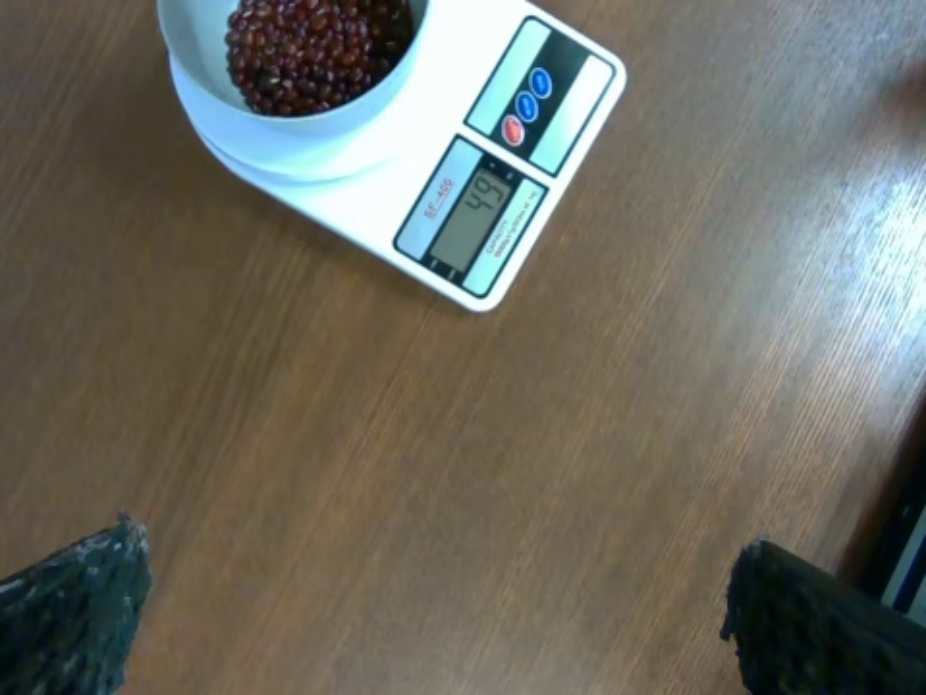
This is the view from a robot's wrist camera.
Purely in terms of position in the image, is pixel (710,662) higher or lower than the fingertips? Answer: Lower.
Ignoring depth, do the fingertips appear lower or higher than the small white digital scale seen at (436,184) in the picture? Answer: Lower.
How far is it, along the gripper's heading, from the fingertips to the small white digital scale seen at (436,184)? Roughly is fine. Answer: 25 centimetres.
